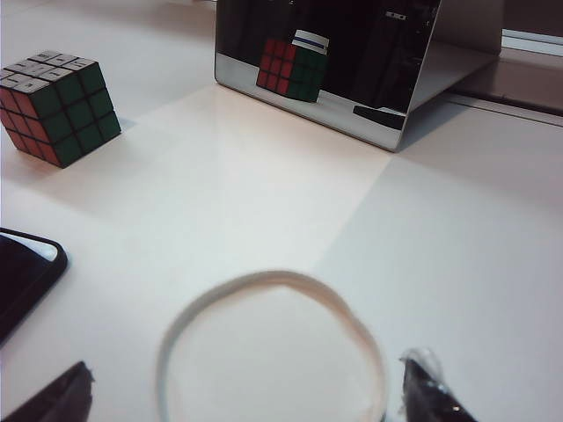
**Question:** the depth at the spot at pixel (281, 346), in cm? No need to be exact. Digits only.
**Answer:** 9

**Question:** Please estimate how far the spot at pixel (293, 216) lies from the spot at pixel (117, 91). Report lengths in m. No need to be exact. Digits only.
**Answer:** 0.24

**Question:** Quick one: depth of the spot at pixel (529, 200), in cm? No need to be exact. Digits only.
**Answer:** 25

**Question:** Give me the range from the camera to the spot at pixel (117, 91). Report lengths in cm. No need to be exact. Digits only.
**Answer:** 38

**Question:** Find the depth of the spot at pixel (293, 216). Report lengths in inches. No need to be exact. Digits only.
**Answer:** 10

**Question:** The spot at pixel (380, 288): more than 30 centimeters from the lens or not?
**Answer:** No

